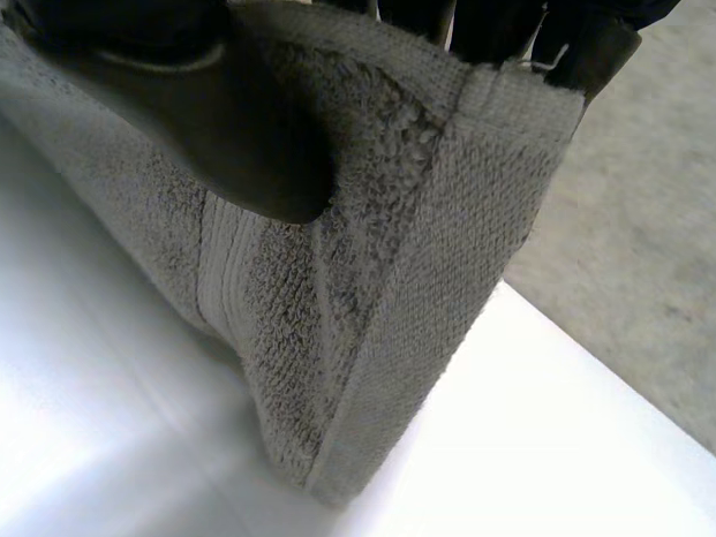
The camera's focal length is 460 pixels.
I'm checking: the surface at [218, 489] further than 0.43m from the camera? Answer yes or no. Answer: no
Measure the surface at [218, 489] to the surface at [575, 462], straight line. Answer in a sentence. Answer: From the surface at [218, 489] to the surface at [575, 462] it is 0.293m.
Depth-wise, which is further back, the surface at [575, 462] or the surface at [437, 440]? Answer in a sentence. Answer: Of the surface at [575, 462] and the surface at [437, 440], the one farther from the camera is the surface at [575, 462].
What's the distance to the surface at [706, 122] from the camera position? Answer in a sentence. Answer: The estimated depth of the surface at [706, 122] from the camera is 0.516m.
